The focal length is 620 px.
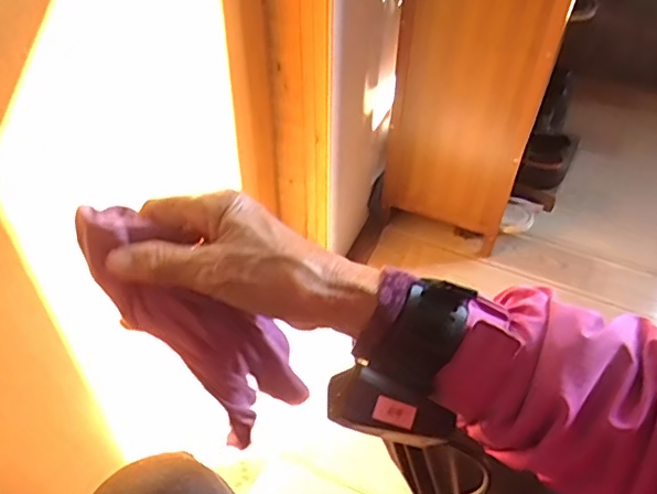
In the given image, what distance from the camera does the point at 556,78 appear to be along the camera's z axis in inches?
50.55

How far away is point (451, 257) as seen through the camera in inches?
48.79

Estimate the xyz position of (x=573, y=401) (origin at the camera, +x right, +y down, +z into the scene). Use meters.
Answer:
(0.126, 0.080, 0.317)

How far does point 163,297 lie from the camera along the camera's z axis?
0.355 metres

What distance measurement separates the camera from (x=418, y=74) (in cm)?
103.9

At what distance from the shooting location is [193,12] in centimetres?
68.3

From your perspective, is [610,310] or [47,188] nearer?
[47,188]

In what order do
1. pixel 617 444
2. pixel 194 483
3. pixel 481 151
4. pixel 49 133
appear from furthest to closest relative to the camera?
pixel 481 151, pixel 49 133, pixel 194 483, pixel 617 444

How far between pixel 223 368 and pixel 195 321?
0.117 feet

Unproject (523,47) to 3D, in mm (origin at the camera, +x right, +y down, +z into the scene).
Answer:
(290, -297, 917)

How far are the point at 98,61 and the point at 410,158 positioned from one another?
0.605m

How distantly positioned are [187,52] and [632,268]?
35.65 inches

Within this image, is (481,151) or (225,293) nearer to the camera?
(225,293)

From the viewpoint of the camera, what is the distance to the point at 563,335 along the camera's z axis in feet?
1.054

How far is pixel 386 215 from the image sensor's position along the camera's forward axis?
1232mm

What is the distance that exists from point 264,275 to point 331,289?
36 mm

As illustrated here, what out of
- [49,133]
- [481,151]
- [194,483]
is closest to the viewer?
[194,483]

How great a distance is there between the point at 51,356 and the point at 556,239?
36.81 inches

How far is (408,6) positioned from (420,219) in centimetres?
41.3

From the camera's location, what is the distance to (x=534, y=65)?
0.931 metres

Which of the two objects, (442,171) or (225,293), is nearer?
(225,293)

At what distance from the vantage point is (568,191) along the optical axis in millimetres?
1308

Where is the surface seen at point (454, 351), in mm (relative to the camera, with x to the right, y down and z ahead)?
(70, 58, 340)
